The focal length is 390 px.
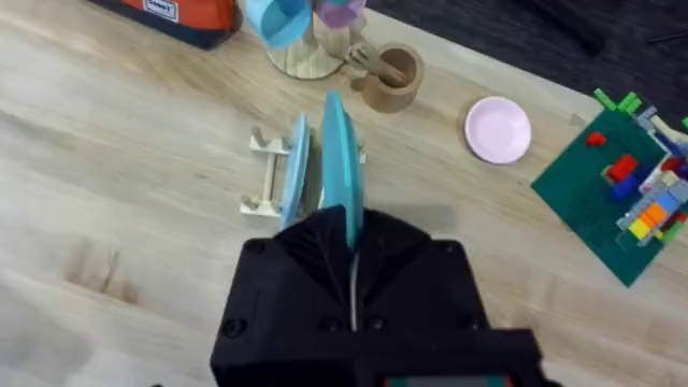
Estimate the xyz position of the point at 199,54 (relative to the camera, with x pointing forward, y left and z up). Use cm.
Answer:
(44.8, 17.0, 15.3)

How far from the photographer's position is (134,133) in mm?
427

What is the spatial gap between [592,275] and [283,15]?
0.44 m

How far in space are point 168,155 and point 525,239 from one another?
1.344 feet

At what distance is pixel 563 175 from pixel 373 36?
0.28 meters

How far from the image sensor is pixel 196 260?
1.353 feet

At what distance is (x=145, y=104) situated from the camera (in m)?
0.43

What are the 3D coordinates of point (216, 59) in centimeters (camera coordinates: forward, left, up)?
(44.9, 15.1, 14.7)

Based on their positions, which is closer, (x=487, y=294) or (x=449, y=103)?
(x=487, y=294)

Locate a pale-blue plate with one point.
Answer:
(295, 171)

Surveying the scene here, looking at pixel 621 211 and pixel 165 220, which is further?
pixel 621 211

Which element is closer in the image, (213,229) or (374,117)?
(213,229)

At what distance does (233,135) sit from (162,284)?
0.567 feet

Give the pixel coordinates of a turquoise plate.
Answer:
(339,161)

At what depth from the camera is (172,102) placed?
0.44m

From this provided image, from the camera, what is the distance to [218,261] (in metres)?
0.41

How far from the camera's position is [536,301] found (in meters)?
0.44

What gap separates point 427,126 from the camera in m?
0.46

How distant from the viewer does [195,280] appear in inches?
16.12
